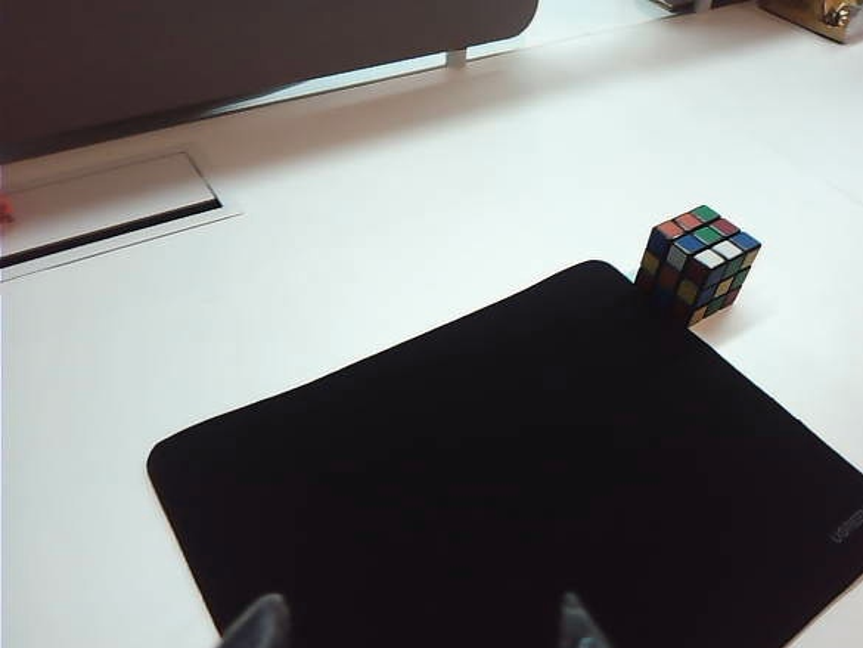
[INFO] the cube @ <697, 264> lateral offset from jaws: Right by 6 inches
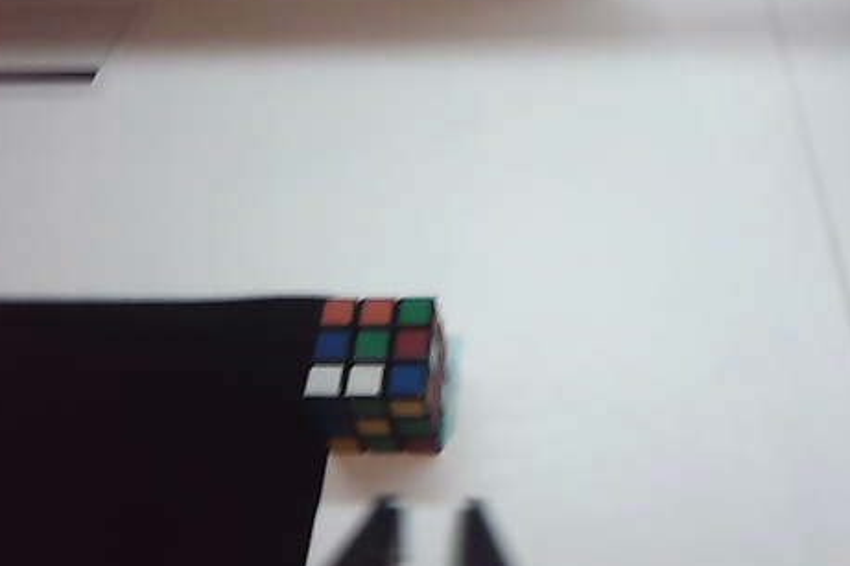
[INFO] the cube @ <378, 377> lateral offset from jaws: Left by 2 inches
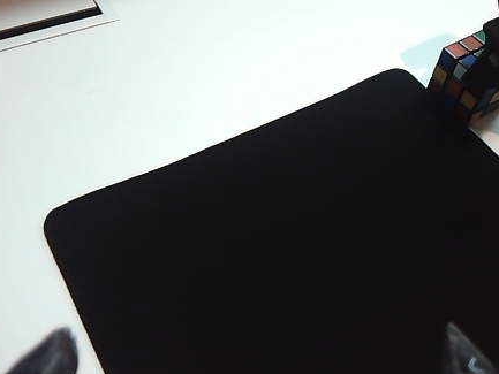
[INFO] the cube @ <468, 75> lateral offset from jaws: Right by 6 inches
